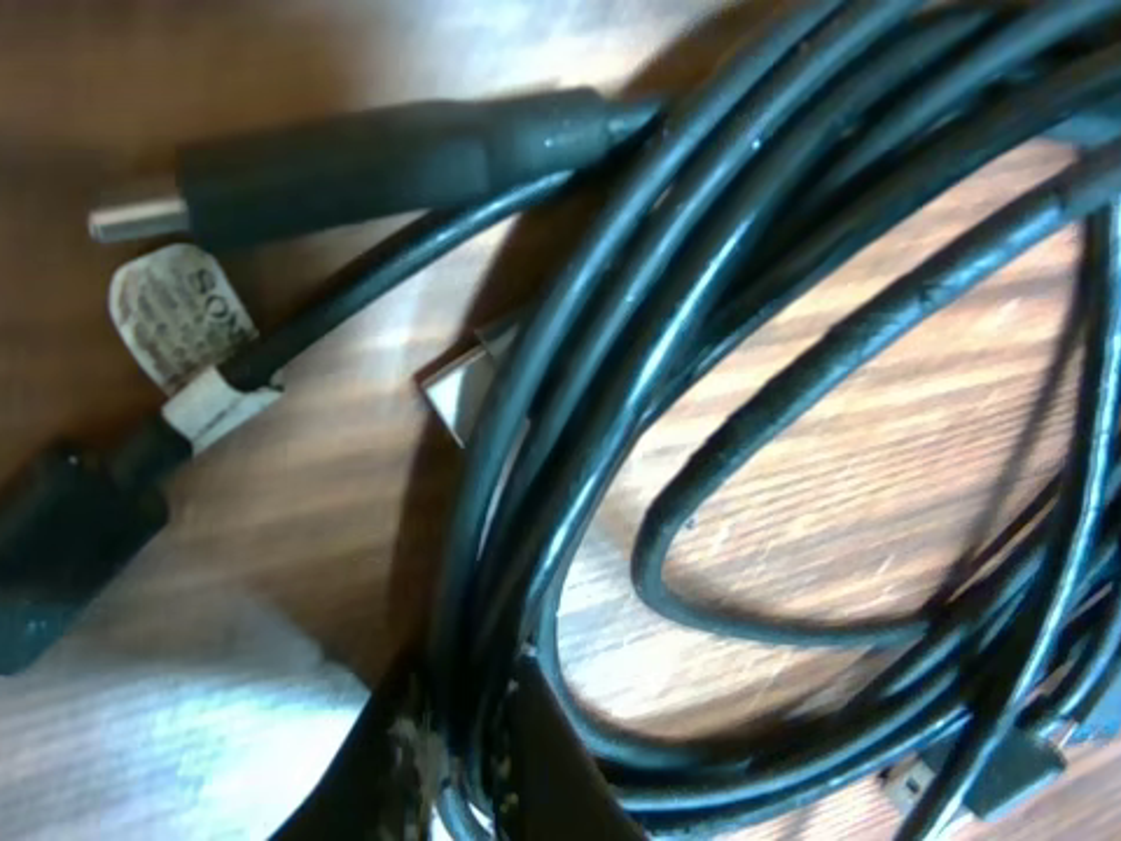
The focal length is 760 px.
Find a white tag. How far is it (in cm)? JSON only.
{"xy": [180, 316], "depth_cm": 6.6}
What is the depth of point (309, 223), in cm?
6.4
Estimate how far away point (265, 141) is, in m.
0.061
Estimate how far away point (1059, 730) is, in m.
0.138
